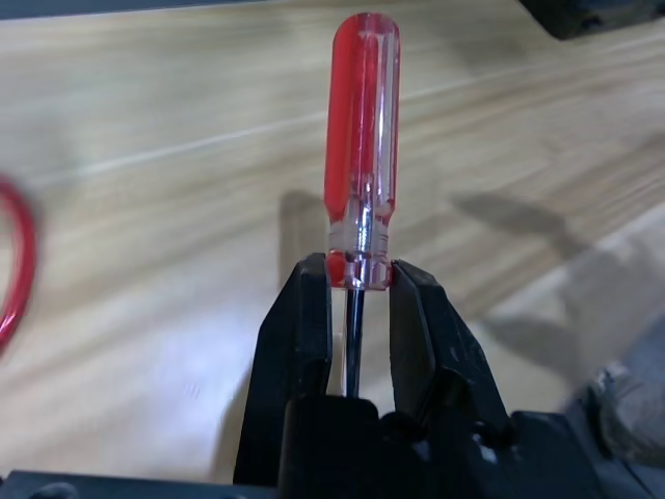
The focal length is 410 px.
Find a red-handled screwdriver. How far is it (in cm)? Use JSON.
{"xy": [360, 146], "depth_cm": 12.0}
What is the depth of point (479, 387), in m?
0.078
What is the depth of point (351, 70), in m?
0.124
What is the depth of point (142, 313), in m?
0.165
